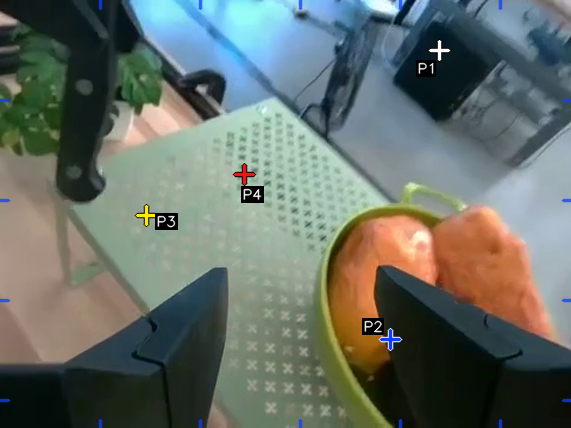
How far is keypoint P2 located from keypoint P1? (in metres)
2.749m
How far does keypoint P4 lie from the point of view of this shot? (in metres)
0.318m
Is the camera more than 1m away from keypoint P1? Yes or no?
yes
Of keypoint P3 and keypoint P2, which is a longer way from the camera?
keypoint P3
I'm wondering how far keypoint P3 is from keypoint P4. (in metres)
0.092m
